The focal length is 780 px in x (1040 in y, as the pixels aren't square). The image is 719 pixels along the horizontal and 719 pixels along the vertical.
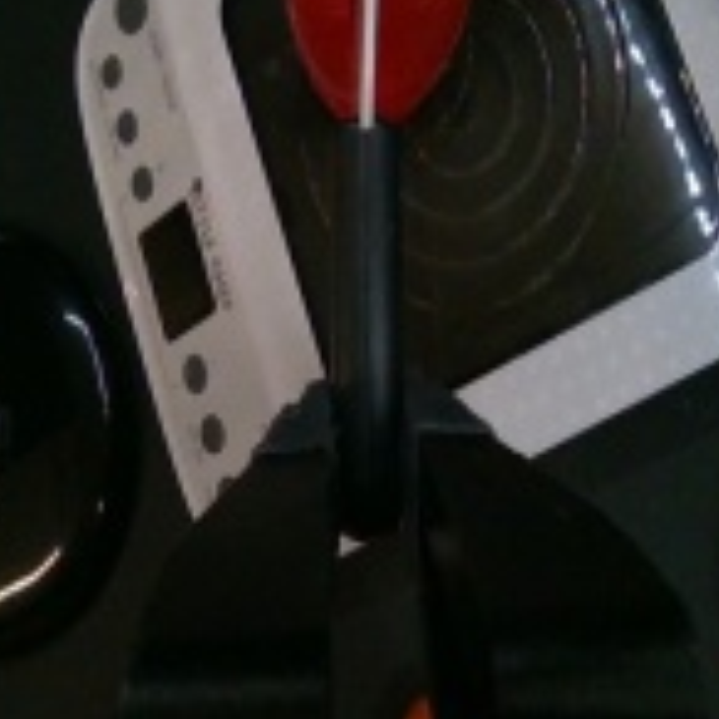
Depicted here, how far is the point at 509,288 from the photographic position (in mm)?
213

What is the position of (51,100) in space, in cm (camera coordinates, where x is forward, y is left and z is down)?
(26.3, 10.7, -6.8)

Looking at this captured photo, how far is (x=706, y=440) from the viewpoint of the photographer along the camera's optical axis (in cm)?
23.1

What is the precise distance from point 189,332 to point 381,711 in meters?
0.105

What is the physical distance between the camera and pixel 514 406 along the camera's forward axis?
208 millimetres

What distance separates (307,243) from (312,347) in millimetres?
22

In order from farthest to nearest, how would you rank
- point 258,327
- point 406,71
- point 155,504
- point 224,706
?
point 155,504 → point 258,327 → point 406,71 → point 224,706

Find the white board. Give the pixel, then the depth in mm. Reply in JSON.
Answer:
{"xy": [189, 174], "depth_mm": 224}

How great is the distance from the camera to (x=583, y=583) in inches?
3.24

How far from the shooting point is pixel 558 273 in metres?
0.211

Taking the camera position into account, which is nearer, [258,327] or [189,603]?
[189,603]

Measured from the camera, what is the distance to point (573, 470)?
0.235 m

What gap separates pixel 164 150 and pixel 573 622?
18.1 cm

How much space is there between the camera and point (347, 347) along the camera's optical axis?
0.122 metres

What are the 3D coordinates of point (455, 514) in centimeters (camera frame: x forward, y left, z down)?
(9.4, -1.1, 1.4)

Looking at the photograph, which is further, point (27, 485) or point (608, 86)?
point (27, 485)

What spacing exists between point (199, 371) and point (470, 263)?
81 mm

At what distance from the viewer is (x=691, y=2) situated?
8.23 inches
